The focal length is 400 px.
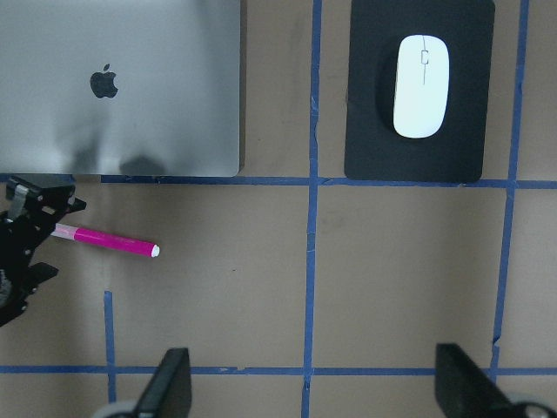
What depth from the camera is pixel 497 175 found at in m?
0.49

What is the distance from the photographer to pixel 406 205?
0.49m

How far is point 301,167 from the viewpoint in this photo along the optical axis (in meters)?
0.48

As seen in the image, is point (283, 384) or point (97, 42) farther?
point (283, 384)

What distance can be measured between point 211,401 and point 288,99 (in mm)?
389

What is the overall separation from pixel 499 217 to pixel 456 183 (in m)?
0.07

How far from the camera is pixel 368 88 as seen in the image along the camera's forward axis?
0.47 metres

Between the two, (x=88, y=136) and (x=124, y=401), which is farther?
(x=124, y=401)

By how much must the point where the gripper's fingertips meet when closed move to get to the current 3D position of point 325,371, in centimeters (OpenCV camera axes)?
(4.5, 14.9, 35.5)

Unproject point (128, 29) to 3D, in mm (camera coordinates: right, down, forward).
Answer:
(-170, -201, 452)

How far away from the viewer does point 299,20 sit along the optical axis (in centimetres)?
45.9

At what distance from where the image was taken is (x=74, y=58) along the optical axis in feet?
1.49

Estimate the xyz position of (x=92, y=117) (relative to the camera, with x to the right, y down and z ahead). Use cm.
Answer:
(-21.5, -10.4, 46.3)

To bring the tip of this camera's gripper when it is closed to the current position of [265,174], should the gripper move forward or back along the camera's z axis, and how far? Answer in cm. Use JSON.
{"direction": "forward", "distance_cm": 32.1}

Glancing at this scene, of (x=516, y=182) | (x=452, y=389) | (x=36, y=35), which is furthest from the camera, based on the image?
(x=516, y=182)

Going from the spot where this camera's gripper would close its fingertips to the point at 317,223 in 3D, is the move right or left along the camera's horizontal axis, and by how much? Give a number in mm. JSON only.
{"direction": "right", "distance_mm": 33}

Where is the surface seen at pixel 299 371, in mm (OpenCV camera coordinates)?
(25, 206, 515)

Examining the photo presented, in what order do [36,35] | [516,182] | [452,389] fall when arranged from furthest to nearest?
[516,182] → [36,35] → [452,389]

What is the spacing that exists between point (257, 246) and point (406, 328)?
21.6 centimetres

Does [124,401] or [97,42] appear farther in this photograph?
[124,401]

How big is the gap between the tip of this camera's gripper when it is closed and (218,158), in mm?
342

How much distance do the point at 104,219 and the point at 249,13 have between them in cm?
29.3

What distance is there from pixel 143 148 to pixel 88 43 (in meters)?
0.13

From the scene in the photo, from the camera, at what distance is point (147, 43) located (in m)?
0.45

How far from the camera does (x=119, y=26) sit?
45.1cm

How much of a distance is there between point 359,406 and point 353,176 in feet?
0.97

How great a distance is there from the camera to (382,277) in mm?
500
